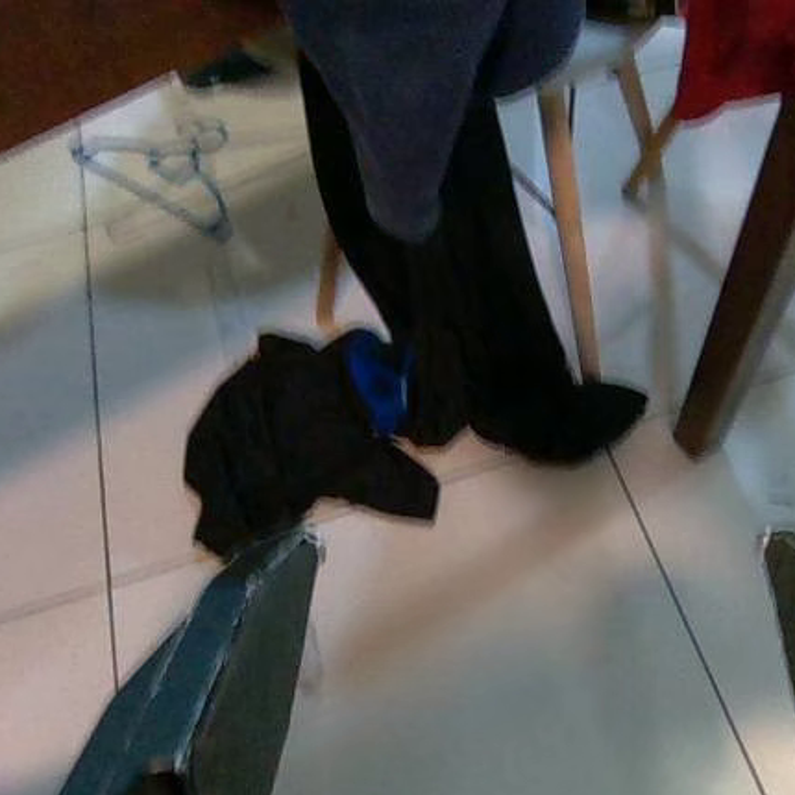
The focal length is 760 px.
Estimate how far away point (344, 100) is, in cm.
21.1
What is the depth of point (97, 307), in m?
1.047
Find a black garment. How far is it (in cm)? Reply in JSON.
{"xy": [283, 439], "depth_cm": 86.9}
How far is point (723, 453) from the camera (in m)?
0.876
